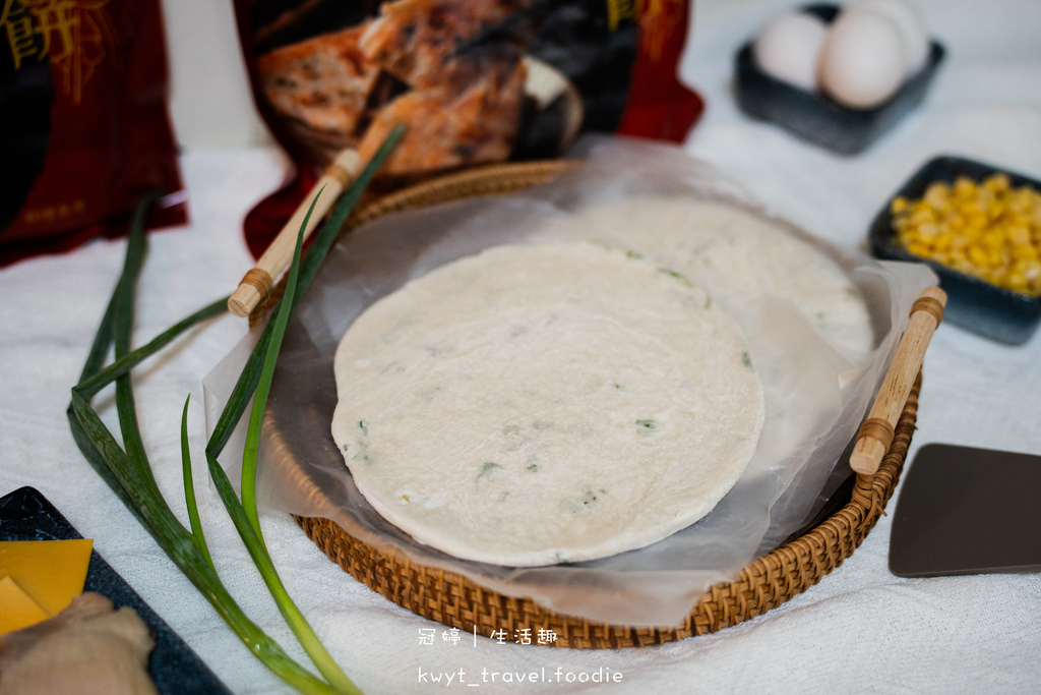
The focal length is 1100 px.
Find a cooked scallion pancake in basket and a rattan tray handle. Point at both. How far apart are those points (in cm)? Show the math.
Cooked scallion pancake in basket: at (545, 404), depth ≈ 44.5 cm
Rattan tray handle: at (898, 383), depth ≈ 43.0 cm
Gap in the image plane ≈ 13.7 cm
Depth gap = 44.5 - 43.0 = 1.5 cm
Total distance = √(gap in the image plane² + depth gap²) = √(13.7² + 1.5²) = 13.8 cm
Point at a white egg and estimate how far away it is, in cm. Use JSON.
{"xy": [862, 60], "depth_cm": 62.6}
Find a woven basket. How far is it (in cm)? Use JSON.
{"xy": [571, 630], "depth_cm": 39.9}
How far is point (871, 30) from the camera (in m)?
0.62
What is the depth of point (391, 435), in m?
0.44
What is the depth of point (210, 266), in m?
0.59
